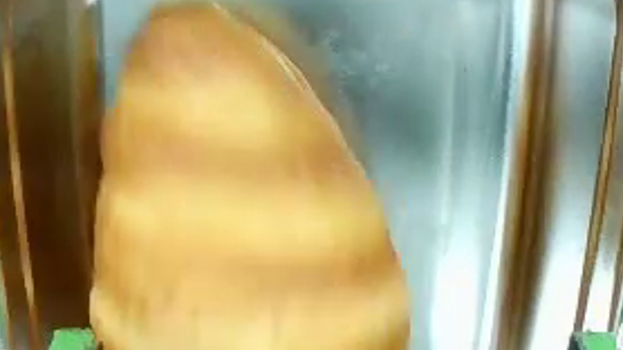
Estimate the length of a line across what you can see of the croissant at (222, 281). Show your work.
True size ≈ 6.0 cm
Edge pixels: (93, 281), (406, 281)
Size in the image = 406 - 93 = 313 px
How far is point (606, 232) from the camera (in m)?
0.155
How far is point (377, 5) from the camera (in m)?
0.184
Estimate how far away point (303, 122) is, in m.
0.145
